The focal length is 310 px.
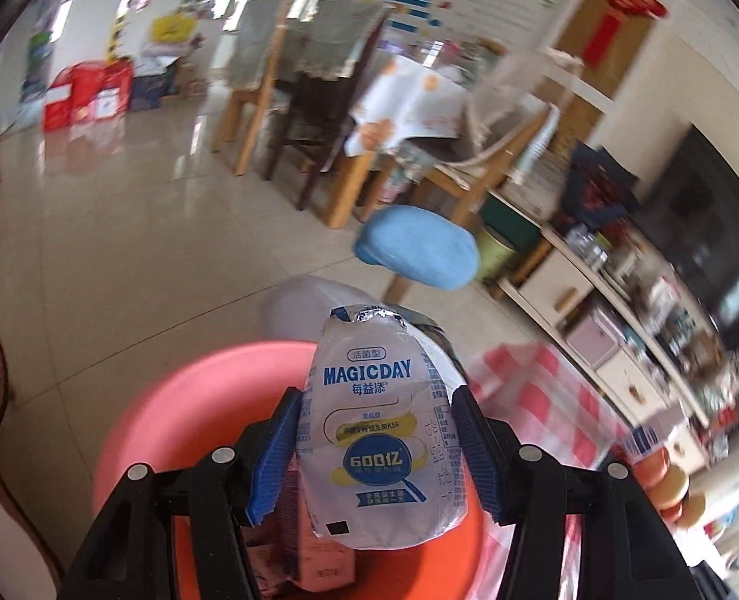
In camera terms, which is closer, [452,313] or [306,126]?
[452,313]

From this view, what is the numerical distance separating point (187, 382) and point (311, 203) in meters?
1.340

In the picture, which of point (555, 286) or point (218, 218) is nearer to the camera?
point (218, 218)

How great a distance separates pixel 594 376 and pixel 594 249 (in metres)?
0.602

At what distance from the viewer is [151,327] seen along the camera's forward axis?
0.699m

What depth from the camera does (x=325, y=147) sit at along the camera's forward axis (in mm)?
1155

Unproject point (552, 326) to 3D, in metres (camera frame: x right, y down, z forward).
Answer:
(0.854, 0.119, 1.286)

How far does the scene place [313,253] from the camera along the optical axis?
3.858 ft

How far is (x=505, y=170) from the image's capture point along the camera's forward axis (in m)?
1.076

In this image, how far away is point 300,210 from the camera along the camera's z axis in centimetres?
134.2

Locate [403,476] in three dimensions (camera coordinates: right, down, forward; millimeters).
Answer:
(10, 54, 85)

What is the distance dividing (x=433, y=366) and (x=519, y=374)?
1.209ft

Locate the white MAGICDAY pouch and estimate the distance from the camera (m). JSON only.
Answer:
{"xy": [382, 436], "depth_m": 0.093}

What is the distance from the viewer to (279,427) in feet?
0.283

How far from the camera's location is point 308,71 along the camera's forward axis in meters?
0.955

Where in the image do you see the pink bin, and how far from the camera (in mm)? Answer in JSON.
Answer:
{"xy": [186, 415], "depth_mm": 157}

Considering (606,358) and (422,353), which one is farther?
(606,358)

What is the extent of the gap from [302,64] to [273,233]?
2.358ft

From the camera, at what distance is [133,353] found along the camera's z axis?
627 millimetres
